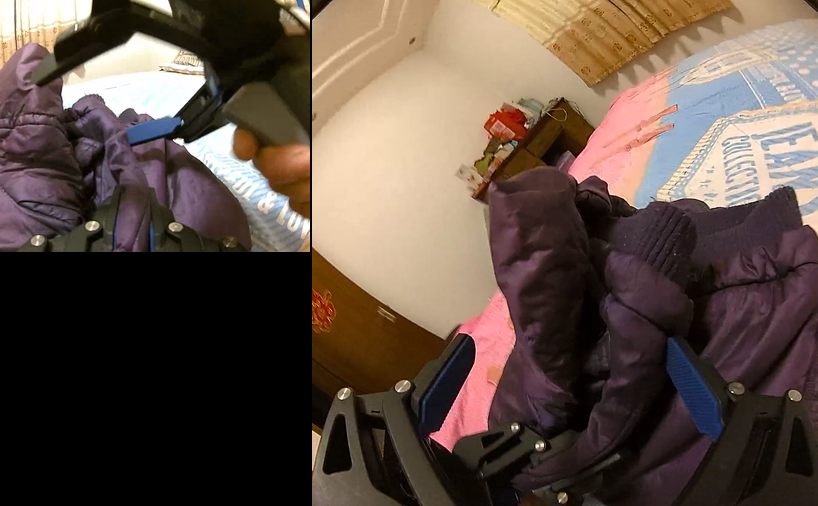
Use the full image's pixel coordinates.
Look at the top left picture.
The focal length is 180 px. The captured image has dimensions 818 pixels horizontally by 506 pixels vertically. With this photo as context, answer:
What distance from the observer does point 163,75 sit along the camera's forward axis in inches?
48.98

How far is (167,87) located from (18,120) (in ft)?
2.54

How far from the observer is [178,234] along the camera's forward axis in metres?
0.08

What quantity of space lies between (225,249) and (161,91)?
743 mm

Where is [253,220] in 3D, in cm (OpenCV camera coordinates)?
(12.7, 11.2, 17.4)

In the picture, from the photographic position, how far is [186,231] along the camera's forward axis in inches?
3.06

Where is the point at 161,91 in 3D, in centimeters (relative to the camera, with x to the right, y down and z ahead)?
(2.9, -15.6, 78.8)

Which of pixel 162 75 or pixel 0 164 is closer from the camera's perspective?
pixel 0 164

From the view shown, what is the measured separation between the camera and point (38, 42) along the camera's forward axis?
4.824ft

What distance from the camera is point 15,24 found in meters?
1.23

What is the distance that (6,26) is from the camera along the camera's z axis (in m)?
1.17

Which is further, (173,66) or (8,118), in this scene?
(173,66)

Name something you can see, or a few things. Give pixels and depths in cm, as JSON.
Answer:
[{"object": "bunched purple jacket", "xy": [23, 159], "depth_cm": 11.3}]

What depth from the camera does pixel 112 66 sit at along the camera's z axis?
6.885 feet

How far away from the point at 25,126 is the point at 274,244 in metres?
0.28

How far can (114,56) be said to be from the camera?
207.2 centimetres

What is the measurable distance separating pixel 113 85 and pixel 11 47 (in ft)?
4.76

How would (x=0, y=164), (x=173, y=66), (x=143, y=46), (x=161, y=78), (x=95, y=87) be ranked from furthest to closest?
(x=143, y=46) → (x=173, y=66) → (x=161, y=78) → (x=95, y=87) → (x=0, y=164)
